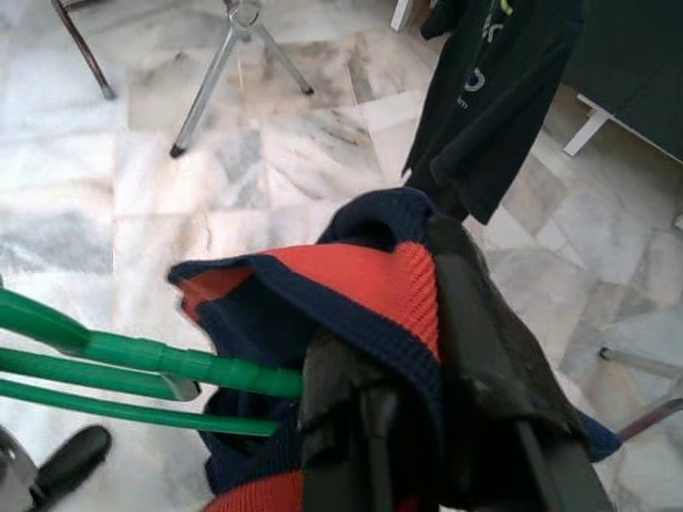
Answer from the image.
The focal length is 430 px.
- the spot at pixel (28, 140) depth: 99 centimetres
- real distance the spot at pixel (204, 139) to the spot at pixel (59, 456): 73 centimetres
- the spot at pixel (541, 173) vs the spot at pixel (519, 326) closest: the spot at pixel (519, 326)
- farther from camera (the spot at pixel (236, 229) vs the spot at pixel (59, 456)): the spot at pixel (236, 229)
